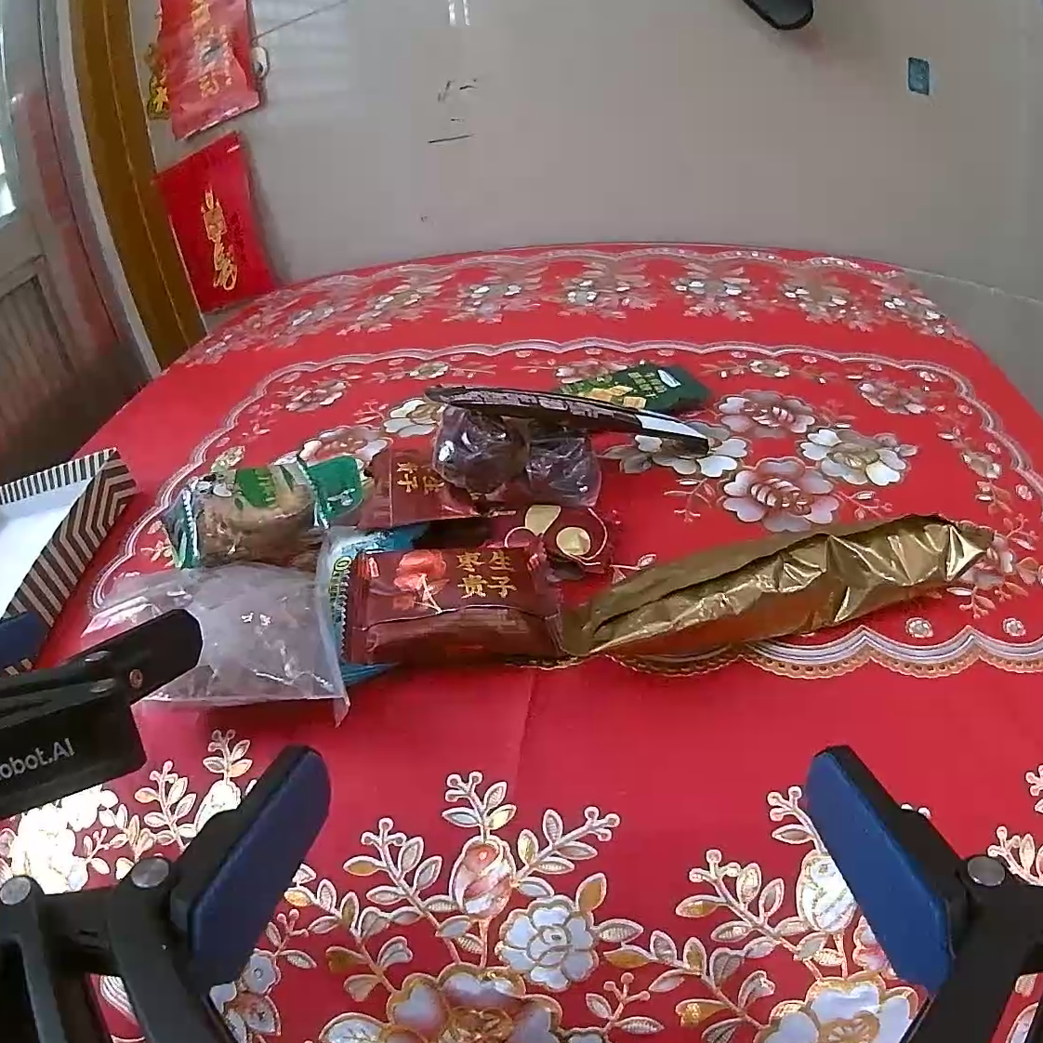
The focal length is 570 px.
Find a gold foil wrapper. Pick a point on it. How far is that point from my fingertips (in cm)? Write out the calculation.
Where the fingertips would meet: pixel (572, 738), depth ≈ 12.9 cm
Gold foil wrapper: pixel (783, 585), depth ≈ 18.8 cm
Ahead = object depth - fingertip depth = 18.8 - 12.9 = 5.9 cm
Right of the fingertips ≈ 7.3 cm
Down from the fingertips ≈ -3.5 cm
Total distance = sqrt(ahead^2 + right^2 + down^2) = sqrt(5.9^2 + 7.3^2 + (-3.5)^2) = 10.0 cm
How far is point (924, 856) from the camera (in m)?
0.07
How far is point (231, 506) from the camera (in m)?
0.21
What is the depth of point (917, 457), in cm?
27.3
